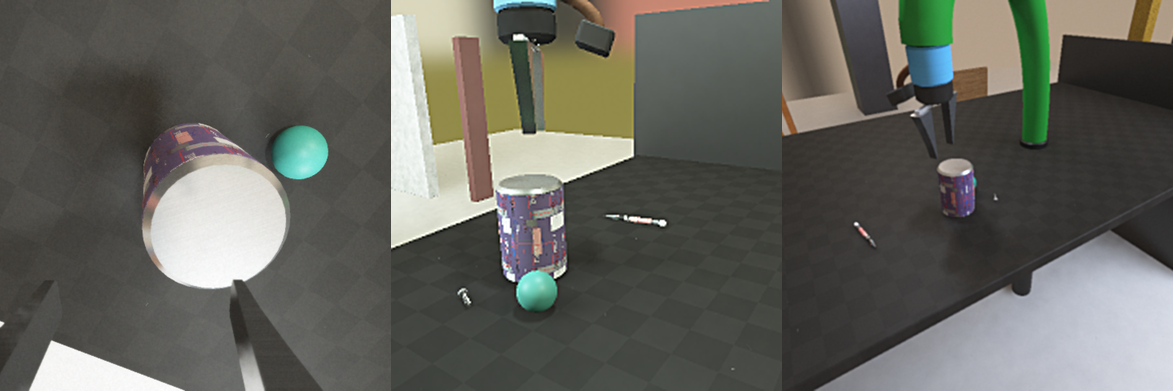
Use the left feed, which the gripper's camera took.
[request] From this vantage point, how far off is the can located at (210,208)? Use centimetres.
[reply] 14.8
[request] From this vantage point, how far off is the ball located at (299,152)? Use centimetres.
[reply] 22.3
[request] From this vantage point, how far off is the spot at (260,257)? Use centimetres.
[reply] 16.1
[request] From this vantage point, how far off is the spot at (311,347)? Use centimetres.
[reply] 34.6
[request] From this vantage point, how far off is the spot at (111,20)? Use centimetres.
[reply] 20.9
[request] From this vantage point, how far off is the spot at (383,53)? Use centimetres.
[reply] 24.5
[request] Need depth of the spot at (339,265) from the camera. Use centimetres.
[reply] 31.1
